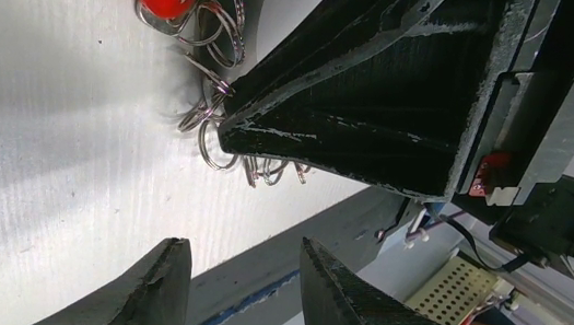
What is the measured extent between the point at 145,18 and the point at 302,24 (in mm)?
50

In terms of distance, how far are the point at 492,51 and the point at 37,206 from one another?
0.143 meters

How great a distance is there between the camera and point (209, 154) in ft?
0.683

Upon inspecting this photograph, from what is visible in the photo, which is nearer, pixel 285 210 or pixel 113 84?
pixel 113 84

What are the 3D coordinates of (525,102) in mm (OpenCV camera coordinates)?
(61, -15, 128)

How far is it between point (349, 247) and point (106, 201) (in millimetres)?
284

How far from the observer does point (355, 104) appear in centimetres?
14.7

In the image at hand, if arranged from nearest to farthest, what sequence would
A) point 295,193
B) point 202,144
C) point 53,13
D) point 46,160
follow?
point 53,13 → point 46,160 → point 202,144 → point 295,193

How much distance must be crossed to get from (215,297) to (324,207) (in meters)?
0.100

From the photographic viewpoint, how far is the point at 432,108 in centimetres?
14.2

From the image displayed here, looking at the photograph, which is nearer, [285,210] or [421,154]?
[421,154]

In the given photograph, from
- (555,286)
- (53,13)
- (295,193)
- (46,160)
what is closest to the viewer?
(53,13)

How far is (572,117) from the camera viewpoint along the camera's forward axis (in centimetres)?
12.6

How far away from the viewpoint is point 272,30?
19.7 centimetres

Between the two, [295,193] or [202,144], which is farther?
[295,193]

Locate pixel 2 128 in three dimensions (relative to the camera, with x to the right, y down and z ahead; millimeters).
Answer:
(-82, -10, 131)

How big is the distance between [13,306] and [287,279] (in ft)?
0.711

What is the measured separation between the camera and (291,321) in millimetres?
419

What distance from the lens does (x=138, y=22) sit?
150 mm

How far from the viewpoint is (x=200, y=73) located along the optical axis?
0.181 meters

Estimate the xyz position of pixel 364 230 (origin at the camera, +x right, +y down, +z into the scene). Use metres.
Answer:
(0.069, 0.061, 0.431)

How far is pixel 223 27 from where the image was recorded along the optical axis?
0.551ft

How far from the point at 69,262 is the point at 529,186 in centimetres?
16.3
